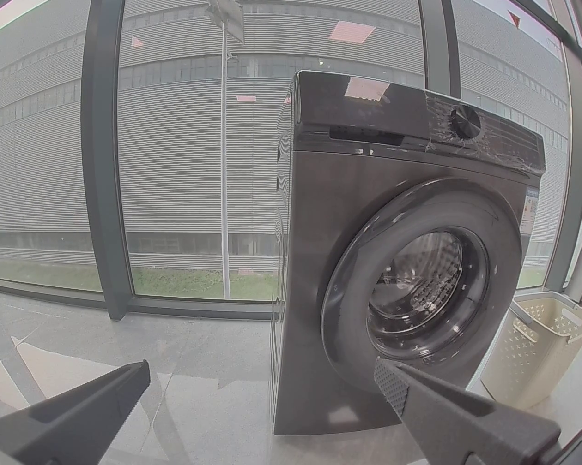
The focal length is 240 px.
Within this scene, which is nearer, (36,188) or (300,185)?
(300,185)

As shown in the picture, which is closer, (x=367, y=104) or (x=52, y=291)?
(x=367, y=104)

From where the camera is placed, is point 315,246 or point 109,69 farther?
point 109,69

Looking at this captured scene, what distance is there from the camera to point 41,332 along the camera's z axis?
2.261 feet

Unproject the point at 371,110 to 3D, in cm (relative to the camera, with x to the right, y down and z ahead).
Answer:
(12.1, -18.0, 33.1)

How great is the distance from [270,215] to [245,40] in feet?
2.465

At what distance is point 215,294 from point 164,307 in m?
0.255

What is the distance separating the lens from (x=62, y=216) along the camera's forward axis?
2.908ft

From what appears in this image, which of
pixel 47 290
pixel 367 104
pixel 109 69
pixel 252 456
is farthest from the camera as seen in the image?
pixel 47 290

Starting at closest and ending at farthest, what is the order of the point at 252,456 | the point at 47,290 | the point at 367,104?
the point at 367,104 → the point at 252,456 → the point at 47,290

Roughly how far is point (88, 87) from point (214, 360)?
1.182 metres

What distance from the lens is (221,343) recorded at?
88.5cm

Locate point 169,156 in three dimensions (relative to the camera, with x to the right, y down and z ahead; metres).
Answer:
(-0.505, -0.330, 0.914)

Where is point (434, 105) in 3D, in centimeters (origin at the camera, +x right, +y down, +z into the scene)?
(24.0, -20.8, 34.4)

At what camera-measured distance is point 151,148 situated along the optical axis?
35.16 inches

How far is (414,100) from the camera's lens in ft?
1.112

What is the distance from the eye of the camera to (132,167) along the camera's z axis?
2.955 feet

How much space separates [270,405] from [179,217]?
82.4cm

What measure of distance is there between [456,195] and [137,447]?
941 millimetres

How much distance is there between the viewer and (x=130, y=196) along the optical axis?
3.057ft

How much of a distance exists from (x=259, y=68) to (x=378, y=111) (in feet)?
2.494

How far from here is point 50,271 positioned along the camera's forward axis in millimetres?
951

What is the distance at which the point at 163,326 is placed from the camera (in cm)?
93.9
